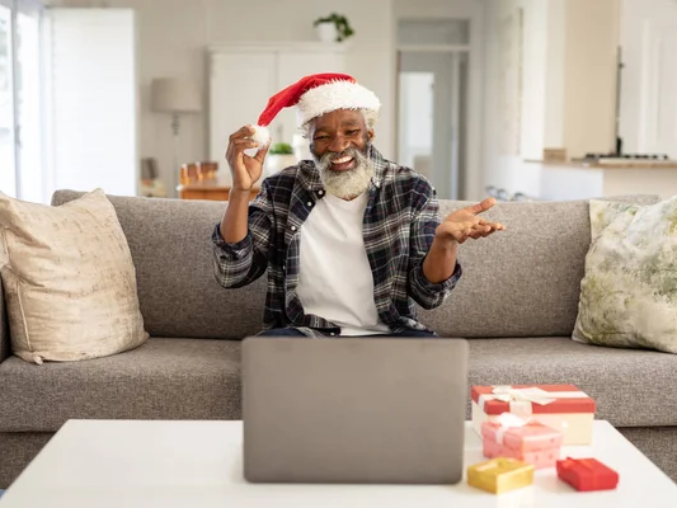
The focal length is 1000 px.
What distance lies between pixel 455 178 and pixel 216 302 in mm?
8674

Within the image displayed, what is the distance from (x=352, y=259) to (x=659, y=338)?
82cm

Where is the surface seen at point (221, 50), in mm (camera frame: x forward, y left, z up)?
(9801, 1144, 1996)

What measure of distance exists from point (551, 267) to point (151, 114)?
784 centimetres

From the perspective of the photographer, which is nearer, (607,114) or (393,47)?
(607,114)

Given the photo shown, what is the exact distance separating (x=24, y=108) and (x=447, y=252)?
623cm

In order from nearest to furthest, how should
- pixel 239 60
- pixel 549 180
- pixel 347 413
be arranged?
pixel 347 413
pixel 549 180
pixel 239 60

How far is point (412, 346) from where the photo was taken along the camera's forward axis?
1.42 meters

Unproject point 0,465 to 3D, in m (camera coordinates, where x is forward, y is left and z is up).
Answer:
(2.36, 0.80, -0.50)

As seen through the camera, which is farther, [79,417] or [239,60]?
[239,60]

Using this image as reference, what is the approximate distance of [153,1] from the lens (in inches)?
396

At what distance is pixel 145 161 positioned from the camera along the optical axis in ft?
32.7

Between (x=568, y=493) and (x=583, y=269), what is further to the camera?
(x=583, y=269)

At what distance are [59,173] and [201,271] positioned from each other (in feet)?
19.0

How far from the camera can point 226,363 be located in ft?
8.02

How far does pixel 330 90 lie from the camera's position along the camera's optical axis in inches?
99.7

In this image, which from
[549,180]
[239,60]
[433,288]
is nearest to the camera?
[433,288]

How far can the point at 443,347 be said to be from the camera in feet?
4.67

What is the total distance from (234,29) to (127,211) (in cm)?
765

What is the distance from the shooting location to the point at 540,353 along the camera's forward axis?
2.58 meters

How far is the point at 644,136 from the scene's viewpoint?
7754 mm

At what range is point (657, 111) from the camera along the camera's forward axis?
7.72 m

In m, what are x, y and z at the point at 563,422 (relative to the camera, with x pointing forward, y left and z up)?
(1.65, -0.37, -0.28)
